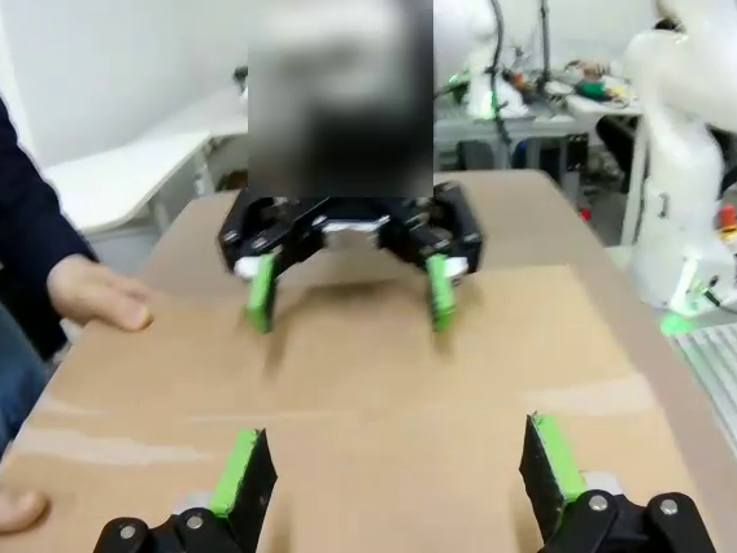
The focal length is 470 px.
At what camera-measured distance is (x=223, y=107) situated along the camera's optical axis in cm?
205.3

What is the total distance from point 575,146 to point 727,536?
161.3cm

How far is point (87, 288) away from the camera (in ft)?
0.98

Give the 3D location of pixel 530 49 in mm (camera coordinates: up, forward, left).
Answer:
(1339, 2430, -938)

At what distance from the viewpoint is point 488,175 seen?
0.74 m

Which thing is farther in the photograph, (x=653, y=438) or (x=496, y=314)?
(x=496, y=314)

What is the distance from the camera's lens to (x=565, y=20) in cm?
243.1

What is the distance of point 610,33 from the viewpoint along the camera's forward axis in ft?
8.07

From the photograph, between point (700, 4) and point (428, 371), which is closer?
point (428, 371)

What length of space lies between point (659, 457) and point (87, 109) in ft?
7.18

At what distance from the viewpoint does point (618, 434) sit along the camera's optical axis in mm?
184

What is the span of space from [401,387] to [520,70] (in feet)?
7.82

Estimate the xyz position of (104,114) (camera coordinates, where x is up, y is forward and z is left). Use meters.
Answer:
(0.750, 1.817, 1.191)

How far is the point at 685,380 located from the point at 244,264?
360mm

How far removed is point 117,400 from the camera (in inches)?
9.27

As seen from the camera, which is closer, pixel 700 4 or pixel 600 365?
pixel 600 365

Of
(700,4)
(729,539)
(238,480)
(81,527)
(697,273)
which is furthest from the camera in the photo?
(697,273)

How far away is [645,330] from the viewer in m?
0.39

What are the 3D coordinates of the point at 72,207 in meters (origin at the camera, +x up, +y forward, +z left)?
(0.157, 0.857, 0.630)

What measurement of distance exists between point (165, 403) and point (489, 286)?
206 millimetres

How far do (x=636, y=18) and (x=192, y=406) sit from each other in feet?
10.93

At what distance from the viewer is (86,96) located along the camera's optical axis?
167.6cm

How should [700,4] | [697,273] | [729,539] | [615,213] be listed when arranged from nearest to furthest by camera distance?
[729,539], [700,4], [697,273], [615,213]
